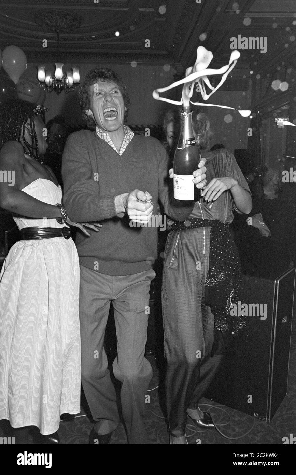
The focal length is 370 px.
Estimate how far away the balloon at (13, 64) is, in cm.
370.5
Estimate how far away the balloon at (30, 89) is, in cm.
355.9
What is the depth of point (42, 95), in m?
3.874
